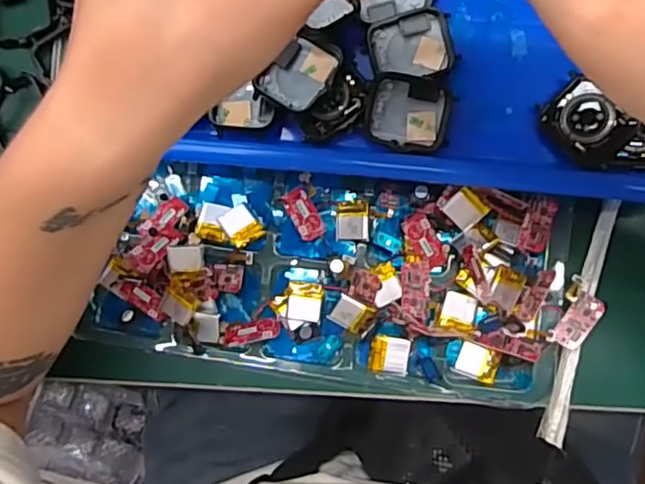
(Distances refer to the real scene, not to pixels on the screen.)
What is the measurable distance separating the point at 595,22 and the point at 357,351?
0.693ft

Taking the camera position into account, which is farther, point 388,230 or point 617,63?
point 388,230

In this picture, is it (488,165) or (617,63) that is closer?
(617,63)

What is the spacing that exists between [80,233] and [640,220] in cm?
27.9

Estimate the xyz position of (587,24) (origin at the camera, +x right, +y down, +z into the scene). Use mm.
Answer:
(65, -54, 149)

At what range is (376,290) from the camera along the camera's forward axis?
31.1cm

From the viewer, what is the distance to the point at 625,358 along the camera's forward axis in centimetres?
33.6

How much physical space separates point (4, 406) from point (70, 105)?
18.5 cm

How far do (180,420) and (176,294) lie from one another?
241mm

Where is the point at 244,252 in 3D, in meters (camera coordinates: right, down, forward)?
(-0.042, 0.006, 0.320)

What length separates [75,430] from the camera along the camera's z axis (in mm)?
855

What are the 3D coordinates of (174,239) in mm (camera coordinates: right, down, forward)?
(-79, -1, 322)

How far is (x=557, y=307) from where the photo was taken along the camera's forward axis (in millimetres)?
308

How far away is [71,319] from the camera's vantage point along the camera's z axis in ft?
0.888

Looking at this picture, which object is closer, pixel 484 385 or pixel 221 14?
pixel 221 14

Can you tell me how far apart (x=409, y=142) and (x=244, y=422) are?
30.3 centimetres

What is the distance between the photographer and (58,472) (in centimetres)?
84.6

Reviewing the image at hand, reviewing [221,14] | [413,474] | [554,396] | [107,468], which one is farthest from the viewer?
[107,468]

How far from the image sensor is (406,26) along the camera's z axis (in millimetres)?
318

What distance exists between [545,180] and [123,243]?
0.227 m

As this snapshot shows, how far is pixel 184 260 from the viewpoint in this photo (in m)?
0.321

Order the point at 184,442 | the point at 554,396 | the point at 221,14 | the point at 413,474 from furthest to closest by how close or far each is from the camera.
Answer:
the point at 184,442
the point at 413,474
the point at 554,396
the point at 221,14

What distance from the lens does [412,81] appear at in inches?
12.24
